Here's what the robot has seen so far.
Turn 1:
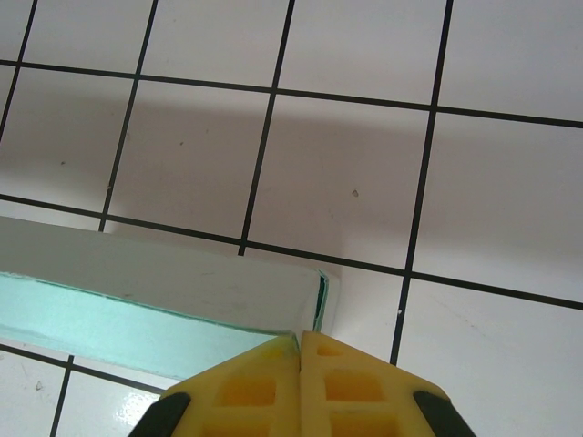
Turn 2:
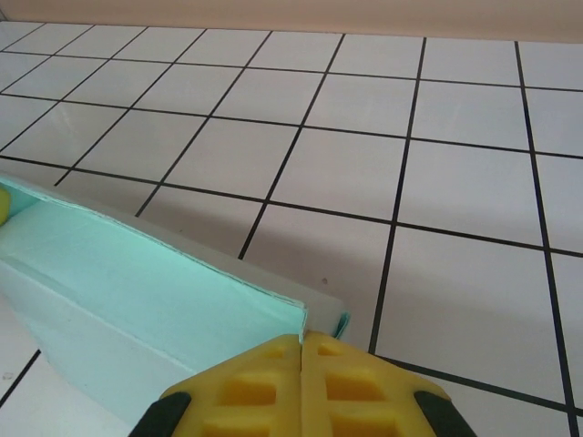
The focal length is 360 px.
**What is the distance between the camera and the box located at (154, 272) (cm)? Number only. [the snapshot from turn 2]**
12.2

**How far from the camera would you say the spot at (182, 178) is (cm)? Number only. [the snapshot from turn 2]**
31.7

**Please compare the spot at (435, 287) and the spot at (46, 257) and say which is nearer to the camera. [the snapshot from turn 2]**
spot at (46, 257)

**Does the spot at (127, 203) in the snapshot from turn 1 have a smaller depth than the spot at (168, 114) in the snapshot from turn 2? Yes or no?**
yes

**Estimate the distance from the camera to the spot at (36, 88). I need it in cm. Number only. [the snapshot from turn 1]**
26.3

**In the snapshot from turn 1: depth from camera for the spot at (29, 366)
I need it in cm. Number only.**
23.7

